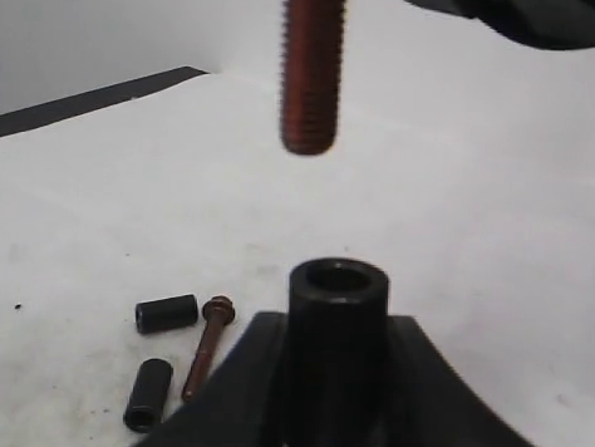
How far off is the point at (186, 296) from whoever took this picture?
0.387 metres

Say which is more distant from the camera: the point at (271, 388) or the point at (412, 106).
the point at (412, 106)

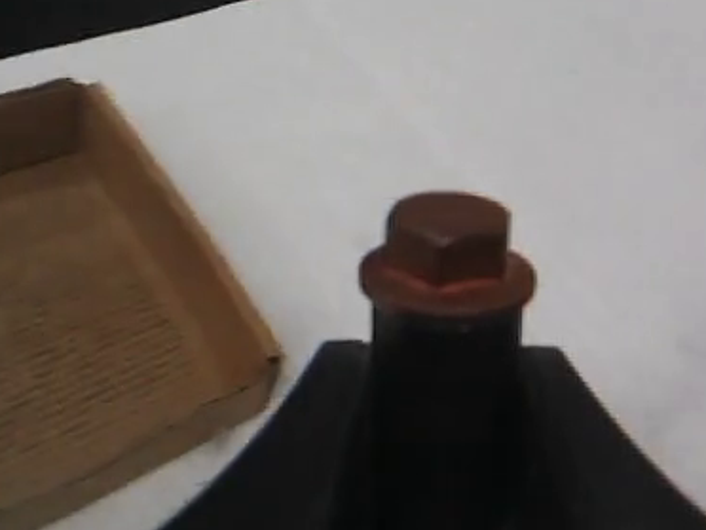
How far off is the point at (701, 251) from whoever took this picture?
0.468 metres

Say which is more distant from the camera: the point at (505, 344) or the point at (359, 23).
the point at (359, 23)

